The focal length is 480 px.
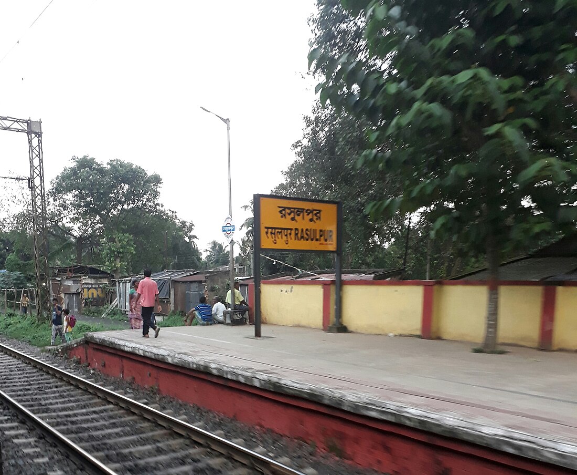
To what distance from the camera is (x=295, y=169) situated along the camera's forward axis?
20.8 m

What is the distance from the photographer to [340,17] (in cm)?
1041

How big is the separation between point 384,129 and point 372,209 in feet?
4.05

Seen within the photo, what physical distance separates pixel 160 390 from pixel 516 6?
7.83 meters

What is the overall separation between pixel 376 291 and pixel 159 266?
34147mm

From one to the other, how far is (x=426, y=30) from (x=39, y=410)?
835cm

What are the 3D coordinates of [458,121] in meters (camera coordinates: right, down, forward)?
(2.47, -1.69, 6.99)

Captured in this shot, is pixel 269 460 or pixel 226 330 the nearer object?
pixel 269 460

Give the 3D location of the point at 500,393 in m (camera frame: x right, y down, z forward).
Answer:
(2.25, 1.65, 5.12)

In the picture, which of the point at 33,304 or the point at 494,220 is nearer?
the point at 494,220

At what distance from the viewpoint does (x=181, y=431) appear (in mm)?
5930

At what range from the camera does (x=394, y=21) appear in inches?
253

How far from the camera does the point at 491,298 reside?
7.56 m

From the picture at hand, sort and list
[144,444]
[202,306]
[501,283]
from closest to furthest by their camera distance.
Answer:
[144,444] → [501,283] → [202,306]

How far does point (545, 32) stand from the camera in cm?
636

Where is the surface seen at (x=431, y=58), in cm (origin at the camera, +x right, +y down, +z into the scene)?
(200, -249, 671)

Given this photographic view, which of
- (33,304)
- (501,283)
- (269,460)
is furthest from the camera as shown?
(33,304)

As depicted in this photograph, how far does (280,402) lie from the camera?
5734mm

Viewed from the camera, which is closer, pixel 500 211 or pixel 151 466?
pixel 151 466

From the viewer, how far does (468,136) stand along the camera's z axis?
725cm

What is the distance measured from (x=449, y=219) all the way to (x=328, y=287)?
5199 mm

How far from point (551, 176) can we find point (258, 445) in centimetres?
460

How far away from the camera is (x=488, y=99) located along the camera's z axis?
5.80m
